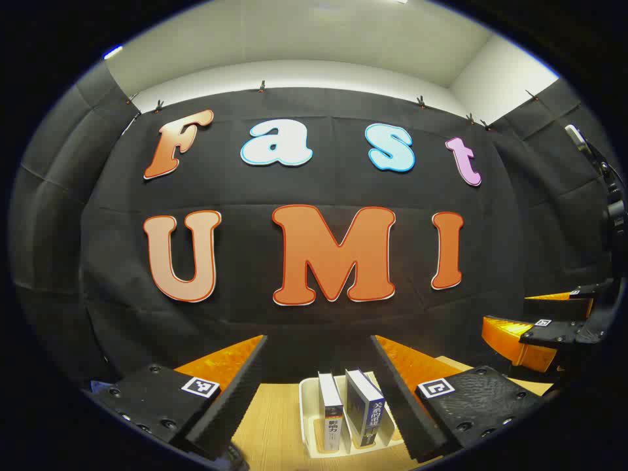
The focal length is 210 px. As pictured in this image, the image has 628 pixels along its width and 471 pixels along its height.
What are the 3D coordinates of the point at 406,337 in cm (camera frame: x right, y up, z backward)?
(34.7, -43.4, -64.5)

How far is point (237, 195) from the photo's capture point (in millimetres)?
647

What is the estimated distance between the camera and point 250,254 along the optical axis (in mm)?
637

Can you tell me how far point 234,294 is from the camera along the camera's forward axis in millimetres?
617

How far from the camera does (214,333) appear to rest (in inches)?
23.36

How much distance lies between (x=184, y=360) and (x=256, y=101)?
1251mm

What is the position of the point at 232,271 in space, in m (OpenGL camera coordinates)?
(-0.261, -0.129, -0.624)

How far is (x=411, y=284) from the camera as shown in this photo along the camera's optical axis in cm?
66.6

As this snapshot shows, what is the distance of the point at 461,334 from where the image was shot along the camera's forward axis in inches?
25.77

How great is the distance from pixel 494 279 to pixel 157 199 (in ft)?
4.872

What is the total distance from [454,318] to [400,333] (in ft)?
0.878

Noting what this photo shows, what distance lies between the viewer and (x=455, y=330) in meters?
0.656

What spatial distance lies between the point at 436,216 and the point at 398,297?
37.3 centimetres

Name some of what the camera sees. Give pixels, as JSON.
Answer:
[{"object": "wooden worktop", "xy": [270, 418]}, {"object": "white bookshelf", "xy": [307, 405]}]

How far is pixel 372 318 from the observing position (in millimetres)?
639
